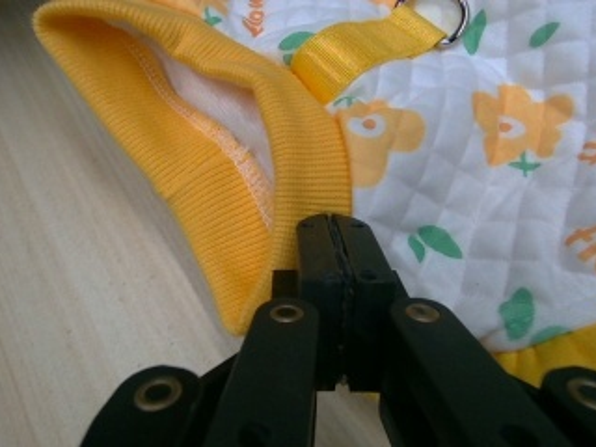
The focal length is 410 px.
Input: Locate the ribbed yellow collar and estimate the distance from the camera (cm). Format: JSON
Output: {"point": [218, 157], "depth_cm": 10.4}
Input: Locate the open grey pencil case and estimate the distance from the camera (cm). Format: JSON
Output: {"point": null, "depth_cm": null}
